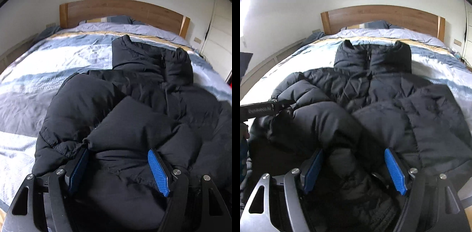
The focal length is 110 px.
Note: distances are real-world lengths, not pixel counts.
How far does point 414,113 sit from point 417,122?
0.71 inches

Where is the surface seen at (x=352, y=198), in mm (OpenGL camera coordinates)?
(-3, -67, -71)

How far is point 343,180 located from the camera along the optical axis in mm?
81

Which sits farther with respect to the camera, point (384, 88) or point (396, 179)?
point (384, 88)

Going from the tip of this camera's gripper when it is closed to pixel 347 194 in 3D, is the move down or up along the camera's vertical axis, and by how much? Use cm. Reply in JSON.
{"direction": "down", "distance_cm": 2.3}

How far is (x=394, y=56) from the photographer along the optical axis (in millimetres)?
303

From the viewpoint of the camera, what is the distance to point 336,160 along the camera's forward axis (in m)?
0.090

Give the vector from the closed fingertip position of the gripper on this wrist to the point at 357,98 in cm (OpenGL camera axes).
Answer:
(0.4, 8.1, -12.6)

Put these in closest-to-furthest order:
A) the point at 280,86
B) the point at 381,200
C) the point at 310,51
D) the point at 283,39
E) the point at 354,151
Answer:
1. the point at 381,200
2. the point at 354,151
3. the point at 280,86
4. the point at 310,51
5. the point at 283,39

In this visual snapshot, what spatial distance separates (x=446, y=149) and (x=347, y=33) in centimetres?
146.1

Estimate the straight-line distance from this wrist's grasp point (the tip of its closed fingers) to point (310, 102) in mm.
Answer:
104

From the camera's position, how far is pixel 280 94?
0.209 meters

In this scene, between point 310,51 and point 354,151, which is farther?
point 310,51

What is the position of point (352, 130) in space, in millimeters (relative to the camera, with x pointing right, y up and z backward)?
(-4, -14, -106)

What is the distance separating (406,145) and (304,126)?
0.112 metres

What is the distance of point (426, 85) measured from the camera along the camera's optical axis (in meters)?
0.228

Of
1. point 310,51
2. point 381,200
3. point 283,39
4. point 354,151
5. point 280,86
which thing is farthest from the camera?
point 283,39

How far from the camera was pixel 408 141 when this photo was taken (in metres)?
0.105

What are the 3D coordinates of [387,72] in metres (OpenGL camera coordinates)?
(0.095, 0.131, -0.298)

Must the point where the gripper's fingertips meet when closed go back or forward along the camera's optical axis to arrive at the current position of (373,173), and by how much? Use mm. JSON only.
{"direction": "back", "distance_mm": 37}

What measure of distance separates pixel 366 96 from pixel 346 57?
0.634 feet

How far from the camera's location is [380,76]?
0.279 meters

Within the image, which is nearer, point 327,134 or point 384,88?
point 327,134

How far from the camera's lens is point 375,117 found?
0.420 ft

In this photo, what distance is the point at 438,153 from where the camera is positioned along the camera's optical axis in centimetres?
9.0

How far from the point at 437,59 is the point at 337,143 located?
2.686 ft

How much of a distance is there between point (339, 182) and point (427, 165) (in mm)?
91
